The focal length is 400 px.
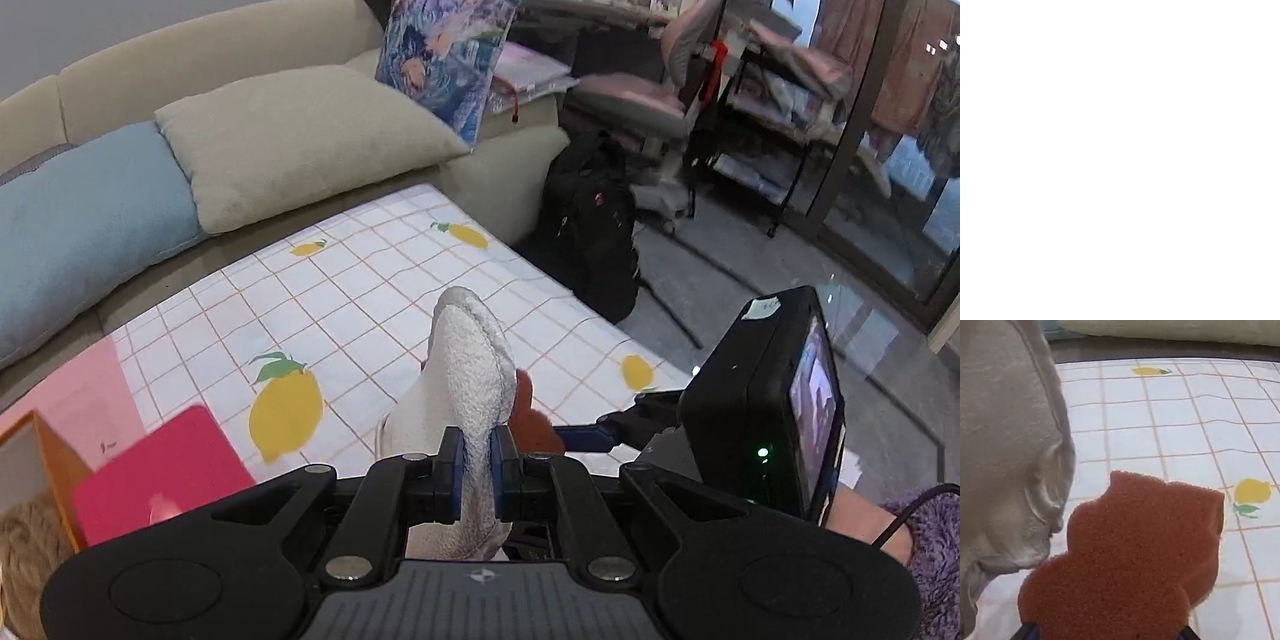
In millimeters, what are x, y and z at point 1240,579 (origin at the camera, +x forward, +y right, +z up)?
(270, 85, -68)

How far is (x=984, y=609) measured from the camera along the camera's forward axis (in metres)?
0.256

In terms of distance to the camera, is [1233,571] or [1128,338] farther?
[1128,338]

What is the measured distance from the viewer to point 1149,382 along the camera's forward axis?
0.468 meters

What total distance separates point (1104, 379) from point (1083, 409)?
0.068 metres

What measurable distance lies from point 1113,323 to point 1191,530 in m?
0.426

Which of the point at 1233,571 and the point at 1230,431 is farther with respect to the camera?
the point at 1230,431

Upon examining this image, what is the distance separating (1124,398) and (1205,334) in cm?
17.8

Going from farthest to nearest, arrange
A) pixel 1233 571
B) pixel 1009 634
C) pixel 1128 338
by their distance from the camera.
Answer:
pixel 1128 338
pixel 1233 571
pixel 1009 634

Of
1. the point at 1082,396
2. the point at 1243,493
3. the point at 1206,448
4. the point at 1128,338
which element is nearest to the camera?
the point at 1243,493

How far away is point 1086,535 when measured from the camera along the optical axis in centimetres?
15.9

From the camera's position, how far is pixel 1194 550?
0.153 metres

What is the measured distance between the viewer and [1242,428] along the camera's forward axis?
40.4cm

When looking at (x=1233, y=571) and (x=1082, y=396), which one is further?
(x=1082, y=396)

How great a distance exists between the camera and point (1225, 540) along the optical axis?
29.6cm

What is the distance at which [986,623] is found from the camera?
248mm

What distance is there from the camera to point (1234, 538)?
0.975ft

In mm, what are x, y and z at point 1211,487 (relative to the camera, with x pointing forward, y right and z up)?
(341, 78, -5)

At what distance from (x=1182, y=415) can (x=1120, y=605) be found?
31.4 cm

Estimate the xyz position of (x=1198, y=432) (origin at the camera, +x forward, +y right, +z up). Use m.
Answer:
(0.398, 0.078, 0.048)

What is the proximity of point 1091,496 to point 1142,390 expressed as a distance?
0.178m

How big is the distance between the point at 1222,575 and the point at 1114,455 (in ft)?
0.510

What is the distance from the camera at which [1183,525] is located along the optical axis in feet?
0.528
